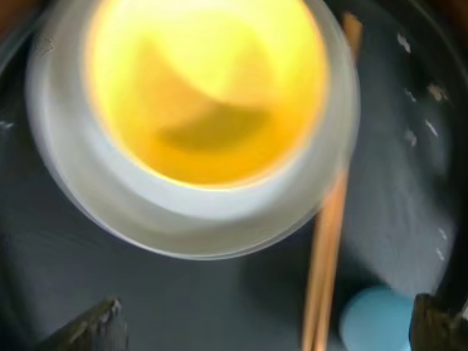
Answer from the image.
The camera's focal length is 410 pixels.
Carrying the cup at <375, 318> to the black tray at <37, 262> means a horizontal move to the left in the frame.
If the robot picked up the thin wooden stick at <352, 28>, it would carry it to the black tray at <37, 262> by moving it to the left in the frame.
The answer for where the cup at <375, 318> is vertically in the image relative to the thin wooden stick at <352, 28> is down.
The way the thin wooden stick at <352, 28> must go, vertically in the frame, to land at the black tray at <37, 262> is down.
